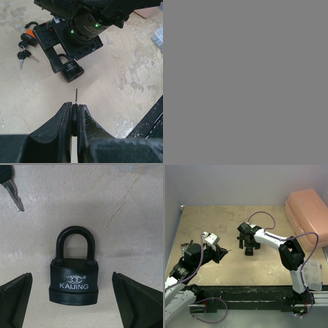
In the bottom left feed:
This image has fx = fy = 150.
how much further forward from fingertips to the black padlock at x=73, y=280
-> 0.009 metres.
what sideways move puts the gripper in line with the black padlock at x=73, y=280?
-> 0.002 metres right.
